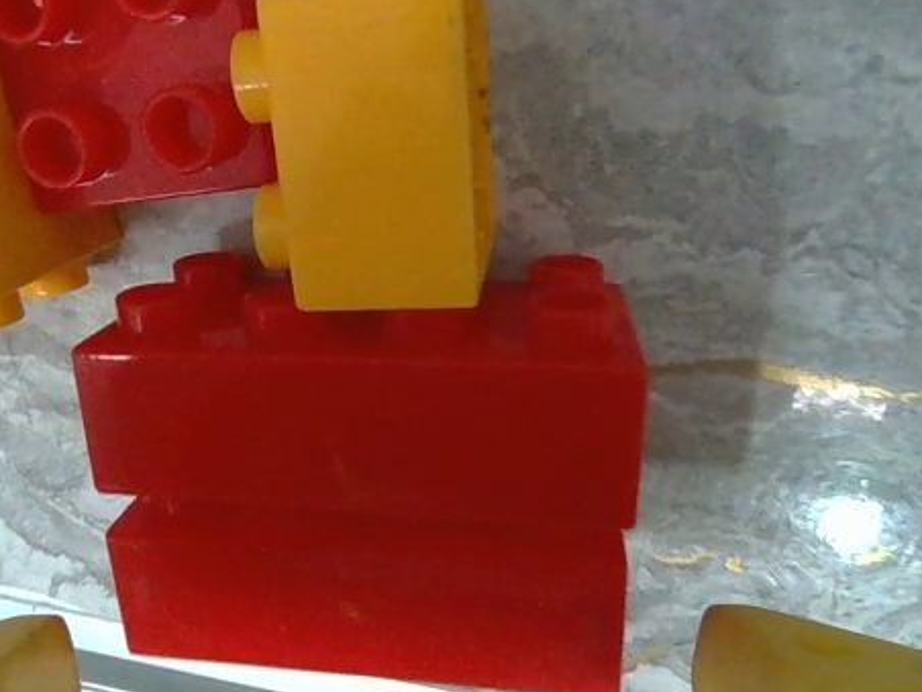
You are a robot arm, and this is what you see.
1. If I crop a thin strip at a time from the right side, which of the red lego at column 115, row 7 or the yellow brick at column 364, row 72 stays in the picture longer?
the red lego
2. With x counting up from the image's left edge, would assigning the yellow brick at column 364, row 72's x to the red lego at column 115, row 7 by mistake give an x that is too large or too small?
too large
